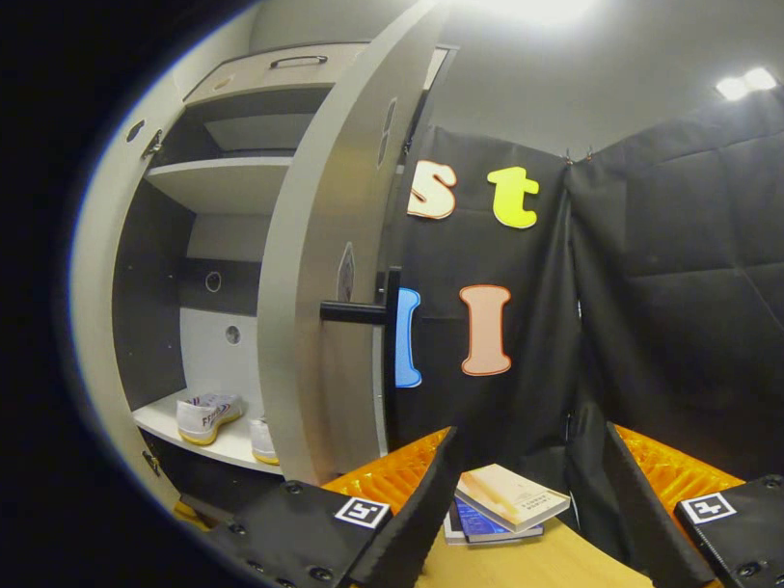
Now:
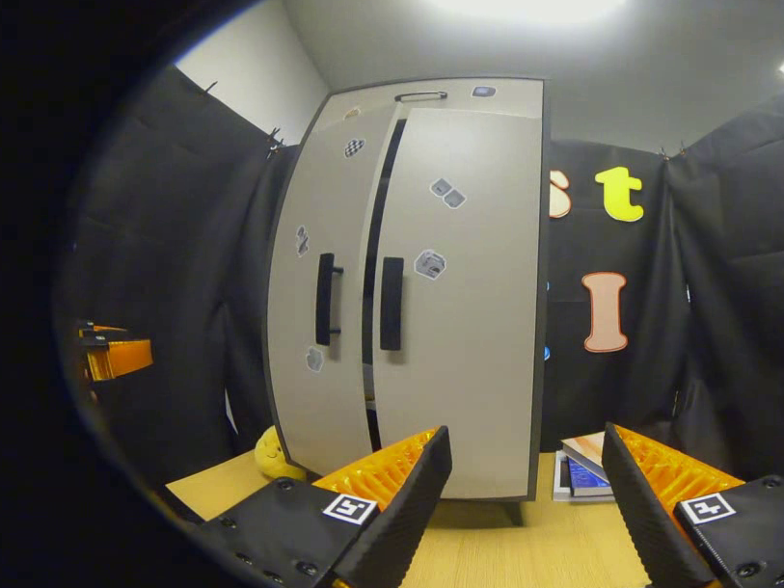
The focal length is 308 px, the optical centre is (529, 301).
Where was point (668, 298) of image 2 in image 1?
[558, 316]
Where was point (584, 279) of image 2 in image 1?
[463, 292]
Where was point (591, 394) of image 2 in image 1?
[468, 421]
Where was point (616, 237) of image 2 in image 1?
[503, 245]
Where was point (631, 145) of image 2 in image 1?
[534, 144]
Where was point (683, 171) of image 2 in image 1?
[587, 176]
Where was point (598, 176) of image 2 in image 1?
[491, 175]
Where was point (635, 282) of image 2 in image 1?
[521, 298]
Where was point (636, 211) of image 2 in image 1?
[529, 217]
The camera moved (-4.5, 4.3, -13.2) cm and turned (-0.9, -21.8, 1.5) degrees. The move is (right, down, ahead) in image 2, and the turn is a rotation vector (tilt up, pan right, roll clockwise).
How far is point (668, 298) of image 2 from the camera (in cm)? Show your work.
In image 1: (558, 316)
Lens distortion: too large to triangulate
Depth by eye ~ 105.6 cm
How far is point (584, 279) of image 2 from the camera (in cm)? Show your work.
In image 1: (463, 292)
Lens distortion: small
Without the rotation = (463, 292) rotated by (0.9, 21.8, -1.5) degrees = (581, 287)
Parallax in y = 287 - 279 = 8 px, too small to triangulate
Depth by eye ~ 107.1 cm
